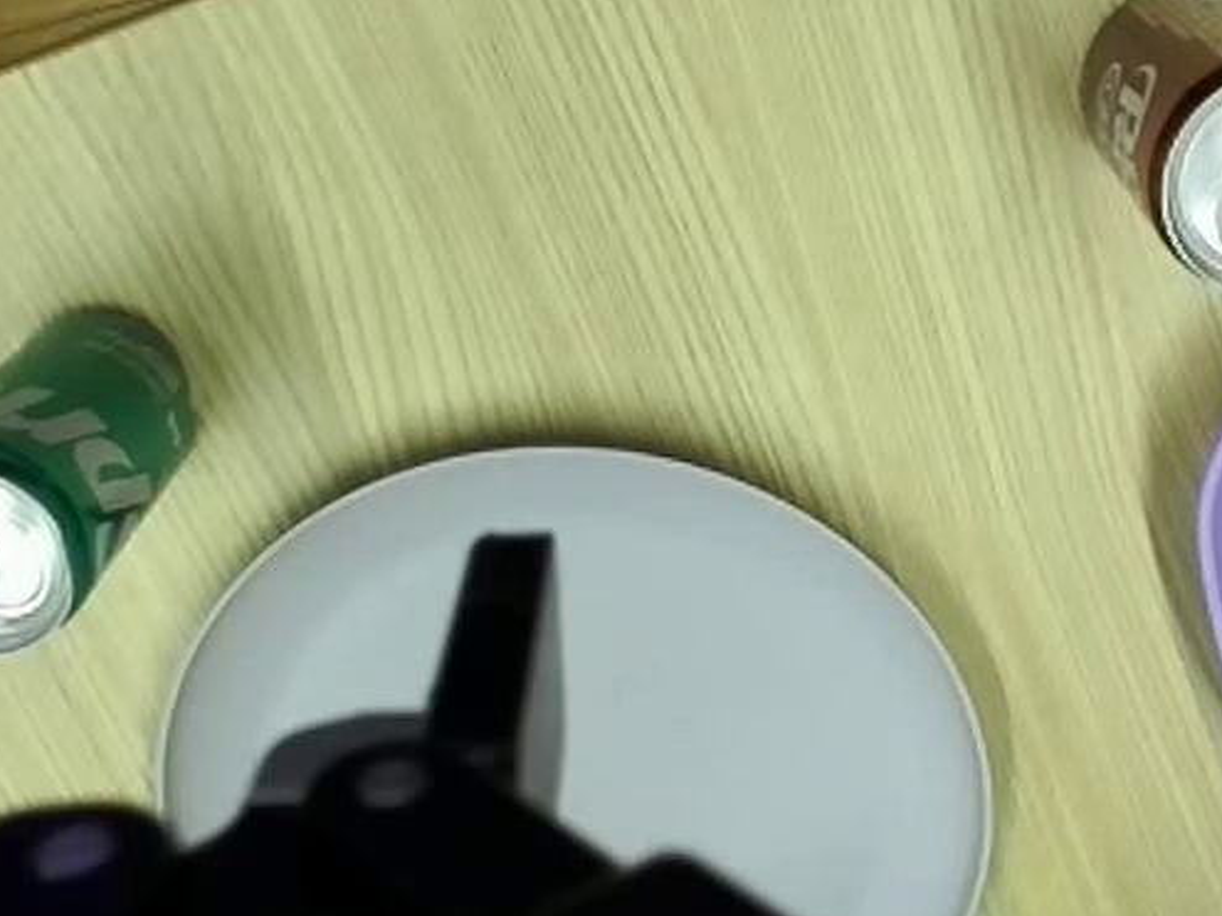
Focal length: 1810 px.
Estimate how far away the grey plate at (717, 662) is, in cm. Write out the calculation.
Actual size ~ 24.9 cm
Edges: (217, 602), (989, 769)
Size in the image = sqrt((989 - 217)**2 + (769 - 602)**2) = 790 px
Depth = focal length * actual size / size in the image = 1810 * 24.9 / 790 = 57.0 cm
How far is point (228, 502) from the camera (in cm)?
56.2
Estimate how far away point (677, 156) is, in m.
0.514
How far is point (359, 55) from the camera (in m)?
0.506
